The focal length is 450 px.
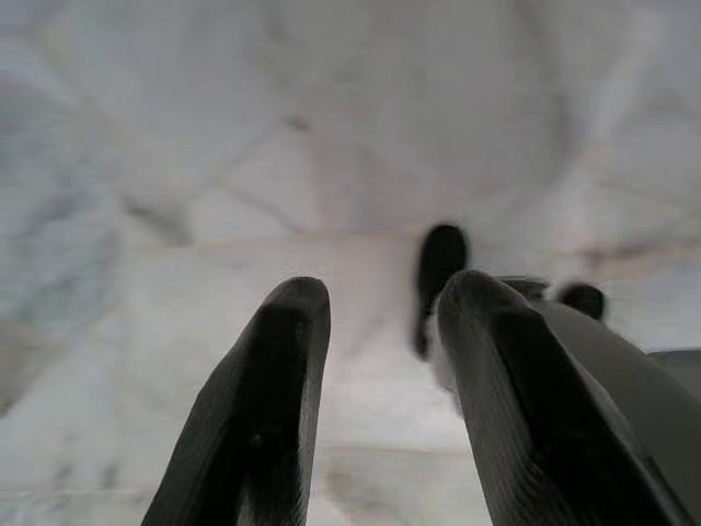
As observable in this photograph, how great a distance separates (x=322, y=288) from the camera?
0.08 metres

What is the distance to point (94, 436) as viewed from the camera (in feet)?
2.32

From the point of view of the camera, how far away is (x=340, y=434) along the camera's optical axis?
2.170 feet

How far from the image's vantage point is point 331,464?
66.7cm

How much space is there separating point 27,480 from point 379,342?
24.13 inches

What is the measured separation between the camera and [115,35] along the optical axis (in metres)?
0.76

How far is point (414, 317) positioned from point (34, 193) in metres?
0.65

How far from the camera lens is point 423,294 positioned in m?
0.64

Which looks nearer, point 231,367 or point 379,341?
point 231,367

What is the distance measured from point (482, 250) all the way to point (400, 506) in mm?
405

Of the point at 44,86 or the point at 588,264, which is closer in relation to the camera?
the point at 588,264

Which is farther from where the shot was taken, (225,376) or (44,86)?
(44,86)

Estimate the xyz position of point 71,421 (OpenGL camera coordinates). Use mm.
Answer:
(-452, -257, -708)

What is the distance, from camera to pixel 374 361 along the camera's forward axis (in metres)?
0.65

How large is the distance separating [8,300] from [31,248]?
3.51 inches

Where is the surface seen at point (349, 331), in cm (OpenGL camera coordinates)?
(-0.7, -10.2, -64.7)

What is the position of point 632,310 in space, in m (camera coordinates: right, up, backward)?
(0.406, -0.073, -0.651)

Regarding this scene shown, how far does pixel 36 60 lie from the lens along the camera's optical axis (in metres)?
0.77

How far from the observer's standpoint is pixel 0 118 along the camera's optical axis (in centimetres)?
76.3

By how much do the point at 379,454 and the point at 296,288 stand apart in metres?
0.65

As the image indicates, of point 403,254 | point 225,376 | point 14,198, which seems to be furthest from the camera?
point 14,198

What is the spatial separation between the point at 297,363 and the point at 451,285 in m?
0.05

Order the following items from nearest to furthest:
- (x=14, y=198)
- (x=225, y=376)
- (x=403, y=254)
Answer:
(x=225, y=376) → (x=403, y=254) → (x=14, y=198)
